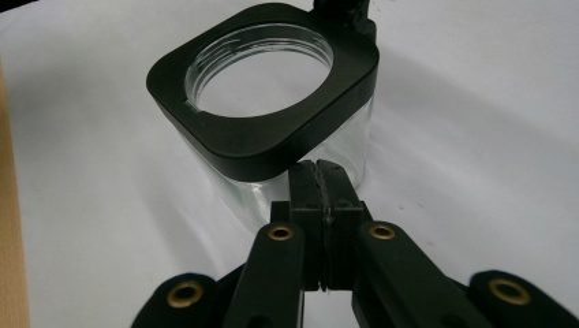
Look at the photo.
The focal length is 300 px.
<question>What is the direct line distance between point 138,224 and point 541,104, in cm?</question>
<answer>Around 25.8 cm</answer>
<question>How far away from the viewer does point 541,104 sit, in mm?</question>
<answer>Around 186 mm</answer>
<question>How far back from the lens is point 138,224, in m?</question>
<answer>Around 0.173 m</answer>
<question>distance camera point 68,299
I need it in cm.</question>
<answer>Around 15.2 cm</answer>
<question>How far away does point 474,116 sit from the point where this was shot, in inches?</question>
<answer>Around 7.3 in</answer>
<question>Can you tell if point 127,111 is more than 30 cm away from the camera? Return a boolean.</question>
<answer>False</answer>
